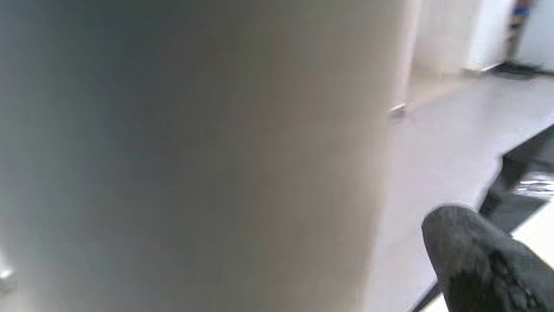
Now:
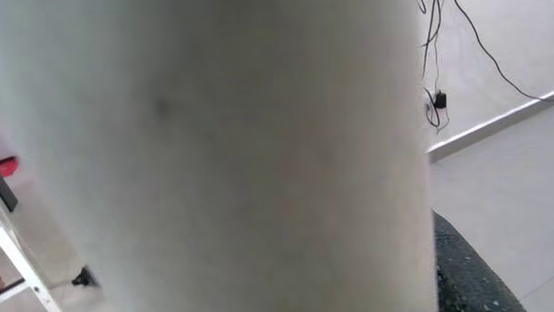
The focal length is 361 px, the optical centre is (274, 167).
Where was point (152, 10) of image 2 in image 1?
out of view
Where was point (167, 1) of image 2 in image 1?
out of view
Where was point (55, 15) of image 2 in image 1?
out of view
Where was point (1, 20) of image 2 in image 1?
out of view
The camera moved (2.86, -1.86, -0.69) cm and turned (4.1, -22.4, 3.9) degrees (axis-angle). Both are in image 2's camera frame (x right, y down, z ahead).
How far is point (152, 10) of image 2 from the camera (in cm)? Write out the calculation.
Same point in image 1: out of view, so can't triangulate
Depth ≈ 4.5 cm
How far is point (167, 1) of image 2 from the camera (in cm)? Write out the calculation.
Same point in image 1: out of view, so can't triangulate
Depth ≈ 4.5 cm
